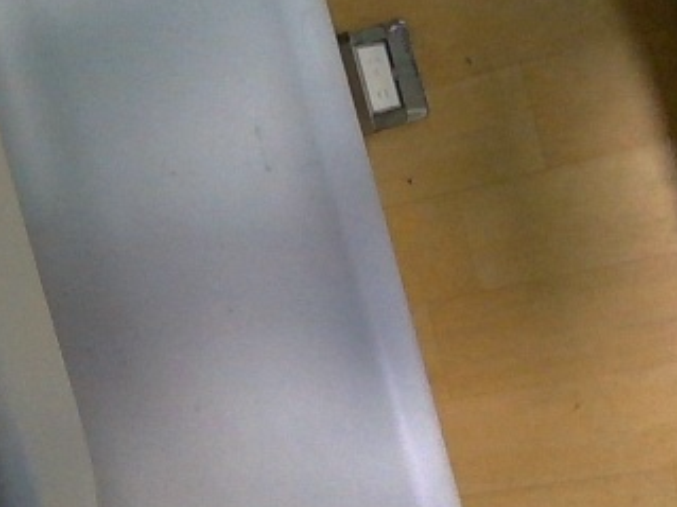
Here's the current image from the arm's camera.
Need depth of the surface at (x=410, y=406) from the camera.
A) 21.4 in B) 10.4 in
B) 10.4 in
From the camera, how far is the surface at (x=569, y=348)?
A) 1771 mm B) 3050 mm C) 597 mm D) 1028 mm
D) 1028 mm
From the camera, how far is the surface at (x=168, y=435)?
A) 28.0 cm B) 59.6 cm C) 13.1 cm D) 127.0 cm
A) 28.0 cm
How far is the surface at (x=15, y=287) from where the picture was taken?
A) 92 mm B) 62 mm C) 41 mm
A) 92 mm
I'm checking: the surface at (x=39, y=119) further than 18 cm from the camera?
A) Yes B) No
A) Yes
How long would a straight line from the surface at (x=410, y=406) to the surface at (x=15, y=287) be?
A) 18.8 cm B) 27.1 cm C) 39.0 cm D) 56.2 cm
A) 18.8 cm
